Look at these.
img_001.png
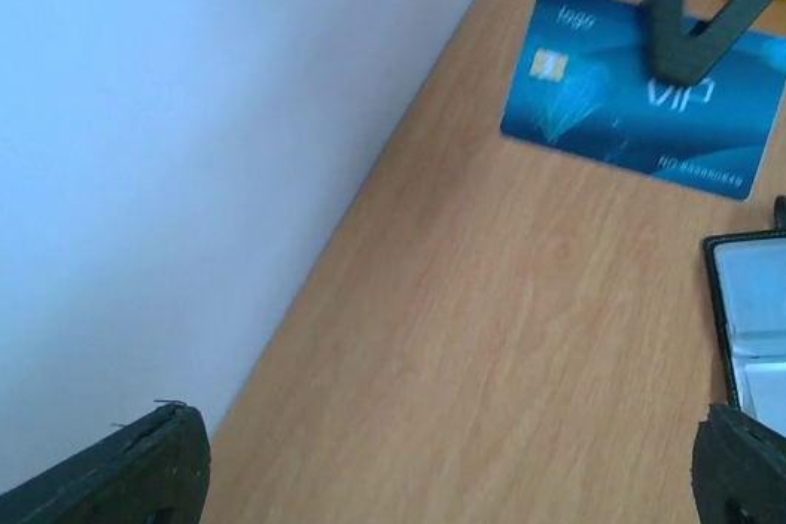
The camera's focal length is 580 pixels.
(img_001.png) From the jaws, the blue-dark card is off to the right as seen in the photo.
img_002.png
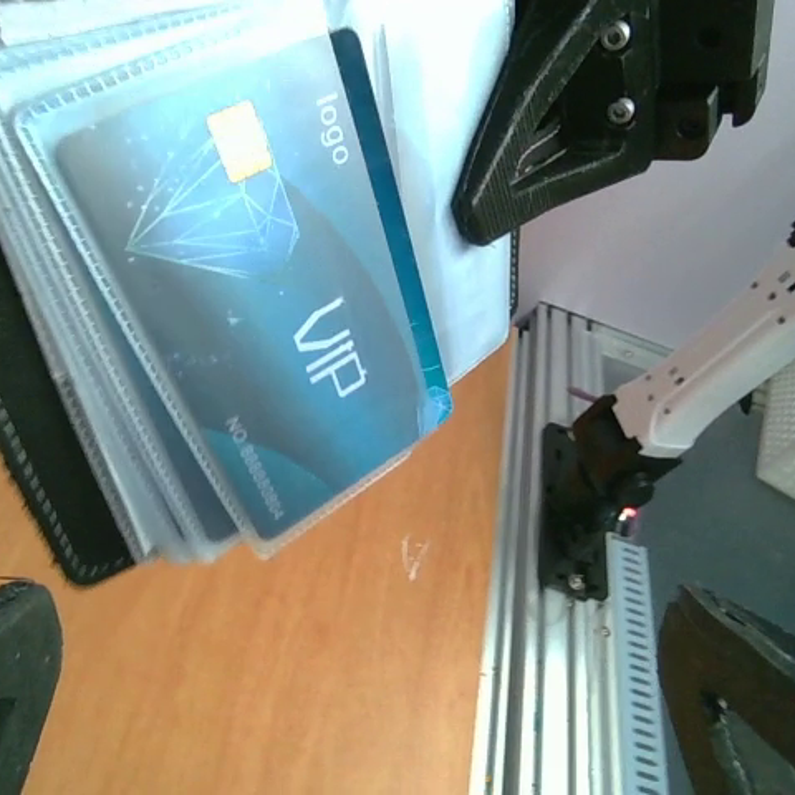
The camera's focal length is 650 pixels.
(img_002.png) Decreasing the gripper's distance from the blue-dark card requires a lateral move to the left.
